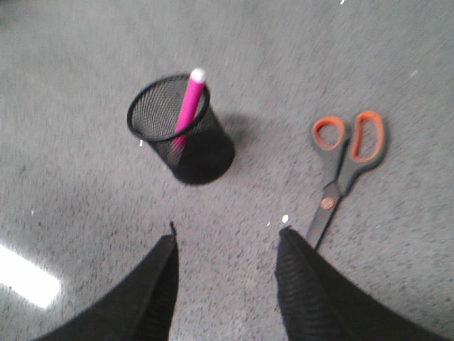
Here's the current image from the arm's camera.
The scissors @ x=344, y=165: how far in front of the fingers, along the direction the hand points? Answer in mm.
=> 225 millimeters
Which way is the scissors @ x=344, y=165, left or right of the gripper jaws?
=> right
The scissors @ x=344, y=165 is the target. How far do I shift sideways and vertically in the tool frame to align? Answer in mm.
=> right: 117 millimeters and down: 53 millimeters
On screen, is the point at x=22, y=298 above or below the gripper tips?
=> below
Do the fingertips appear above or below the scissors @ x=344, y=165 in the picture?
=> below
